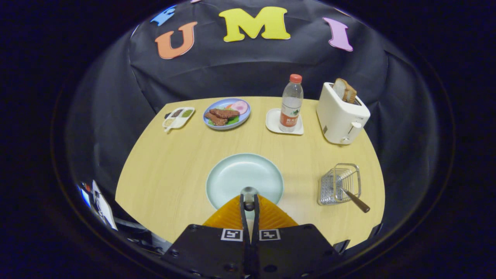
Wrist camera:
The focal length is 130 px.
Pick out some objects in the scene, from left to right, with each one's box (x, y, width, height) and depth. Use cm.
1. blue oval plate: [203, 98, 48, 32], 55.6 cm
2. brown cooked meat: [205, 112, 23, 14], 45.2 cm
3. blue oval plate: [206, 153, 78, 56], 32.1 cm
4. brown cooked meat: [210, 109, 30, 10], 47.2 cm
5. white square plate: [265, 108, 39, 27], 49.2 cm
6. plastic bottle: [279, 74, 24, 58], 30.4 cm
7. white toaster: [317, 83, 53, 62], 29.5 cm
8. metal wire basket: [318, 163, 43, 42], 25.7 cm
9. bread slice: [332, 78, 25, 26], 28.6 cm

